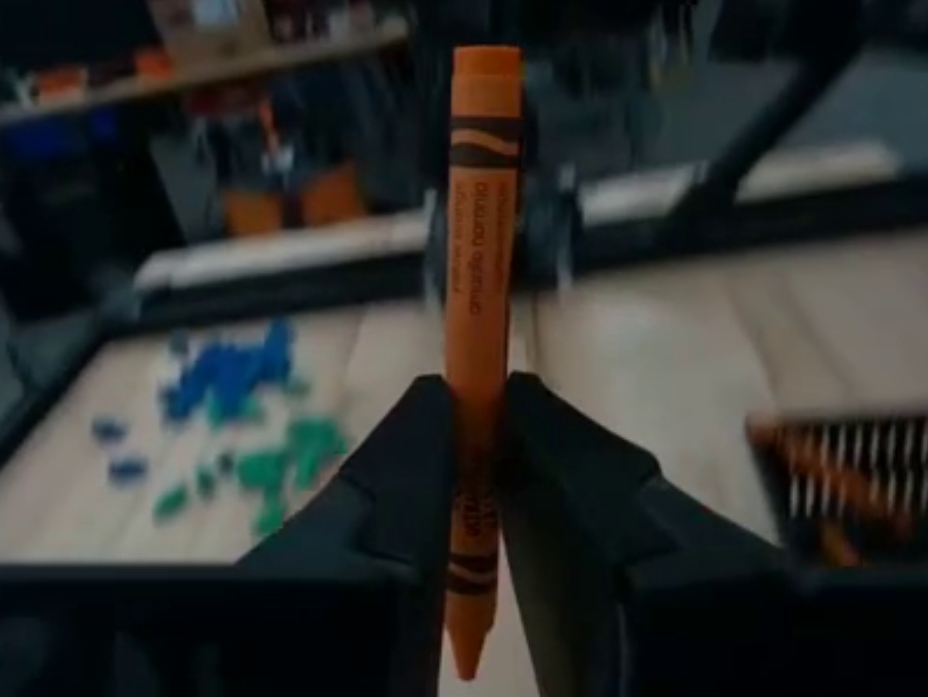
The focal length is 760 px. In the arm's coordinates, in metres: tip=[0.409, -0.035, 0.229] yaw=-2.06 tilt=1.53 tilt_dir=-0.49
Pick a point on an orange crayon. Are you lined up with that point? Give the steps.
Orange crayon: pixel (478, 300)
Where the gripper would land if lowered straight down: (489, 415)
Error right in the image ≈ 0.002 m
Error up in the image ≈ -0.001 m
Image right, in the arm's axes = (cos(yaw), sin(yaw)) = (cos(-2.06), sin(-2.06)) = (-0.470, -0.883)
Image up, in the arm's axes = (-sin(yaw), cos(yaw)) = (0.883, -0.470)
Move = error right · image right + error up · image up = 0.002 · (-0.470, -0.883) + (-0.001) · (0.883, -0.470) = (-0.002, -0.001) m
Target = tip + move = (0.409, -0.035) + (-0.002, -0.001) = (0.407, -0.036) m
Distance to move = √((-0.002)² + (-0.001)²) = 0.002 m
Lined up (within 0.02 m)? 0.002 < 0.02, so yes
